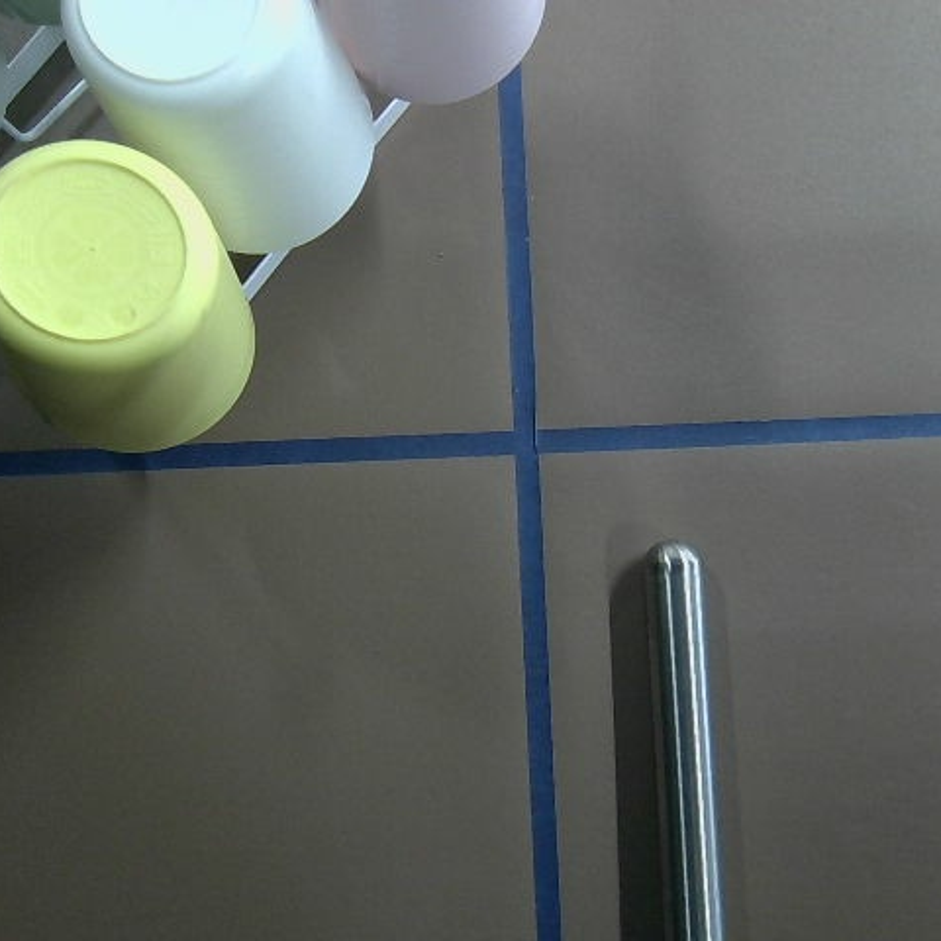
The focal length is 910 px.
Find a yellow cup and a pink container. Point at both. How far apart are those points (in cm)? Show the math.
Yellow cup: pixel (108, 298), depth ≈ 21.4 cm
Pink container: pixel (426, 49), depth ≈ 27.2 cm
Offset across the image ≈ 11.1 cm
Depth offset = 27.2 - 21.4 = 5.8 cm
Total distance = sqrt(offset across the image^2 + depth offset^2) = sqrt(11.1^2 + 5.8^2) = 12.5 cm
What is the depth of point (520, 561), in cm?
37.0
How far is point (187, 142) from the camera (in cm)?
23.0
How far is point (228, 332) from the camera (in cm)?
25.1
